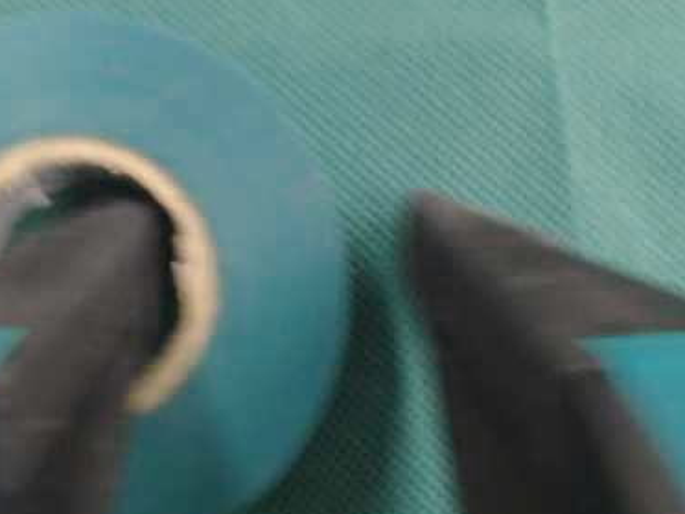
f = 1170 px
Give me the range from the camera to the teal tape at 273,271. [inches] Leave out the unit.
6
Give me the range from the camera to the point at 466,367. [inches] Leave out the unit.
5
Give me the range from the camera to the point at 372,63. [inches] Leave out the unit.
6
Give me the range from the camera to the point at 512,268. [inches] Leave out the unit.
5
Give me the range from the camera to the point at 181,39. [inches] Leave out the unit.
6
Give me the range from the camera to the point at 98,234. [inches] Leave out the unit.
5
